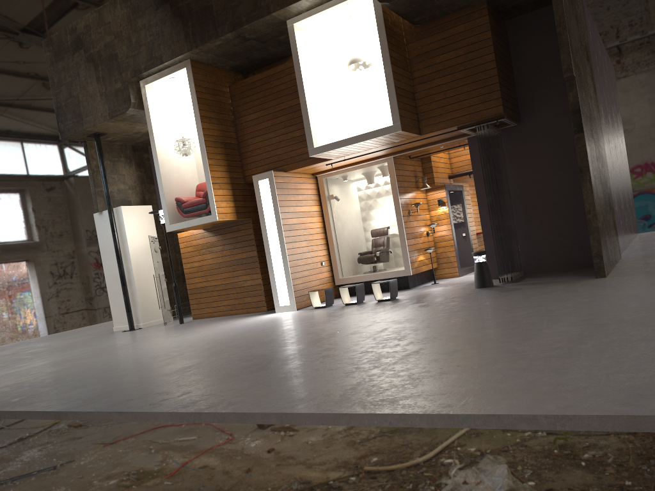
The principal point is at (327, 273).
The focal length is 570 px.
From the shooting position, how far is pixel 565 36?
8.76 m

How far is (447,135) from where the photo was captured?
11.4 metres

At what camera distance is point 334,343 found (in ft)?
23.0

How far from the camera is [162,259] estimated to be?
16529 mm

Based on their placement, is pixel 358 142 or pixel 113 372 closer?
pixel 113 372

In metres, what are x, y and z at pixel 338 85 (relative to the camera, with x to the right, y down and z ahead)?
(0.24, -4.10, 12.31)

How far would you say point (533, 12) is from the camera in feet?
35.9

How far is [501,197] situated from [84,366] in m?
7.86

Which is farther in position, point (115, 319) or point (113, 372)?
point (115, 319)

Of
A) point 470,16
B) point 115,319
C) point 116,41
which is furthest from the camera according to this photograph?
point 115,319

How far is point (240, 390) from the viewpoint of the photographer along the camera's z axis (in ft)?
17.1

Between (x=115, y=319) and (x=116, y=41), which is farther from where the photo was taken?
(x=115, y=319)

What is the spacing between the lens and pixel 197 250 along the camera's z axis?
14292 mm

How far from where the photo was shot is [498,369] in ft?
14.5

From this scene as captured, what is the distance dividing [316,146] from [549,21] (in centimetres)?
504

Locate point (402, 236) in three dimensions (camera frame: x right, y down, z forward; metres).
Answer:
(1.68, -0.85, 12.75)

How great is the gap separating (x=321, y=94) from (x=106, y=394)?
772 centimetres

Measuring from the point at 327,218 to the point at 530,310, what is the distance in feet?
24.1

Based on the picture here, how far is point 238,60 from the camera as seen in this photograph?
12.8 metres

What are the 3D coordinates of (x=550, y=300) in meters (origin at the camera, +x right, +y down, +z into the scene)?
(3.00, 0.35, 7.61)

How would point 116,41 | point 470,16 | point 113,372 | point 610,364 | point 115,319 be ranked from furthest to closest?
point 115,319, point 116,41, point 470,16, point 113,372, point 610,364

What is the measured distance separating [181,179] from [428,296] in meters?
6.69

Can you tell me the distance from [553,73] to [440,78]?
7.41ft
